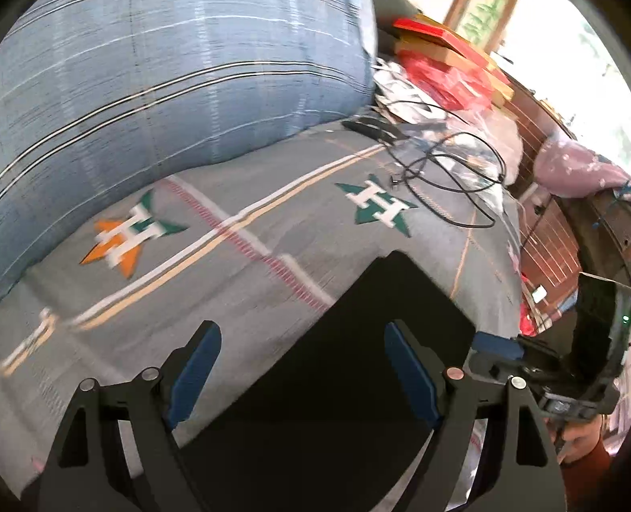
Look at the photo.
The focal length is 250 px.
how far behind pixel [384, 264], depth-wise, is pixel [286, 173]? 60 mm
The large blue plaid pillow at [175, 75]: less than 80 mm from camera? (Y/N) N
depth of pixel [313, 274] 199 mm
hey which is further back, pixel [439, 396] or pixel [469, 211] Pixel [469, 211]
Estimate depth: pixel [347, 242]. 229 mm
How far away does pixel [134, 187] sit from the point where this was shot? 212 mm
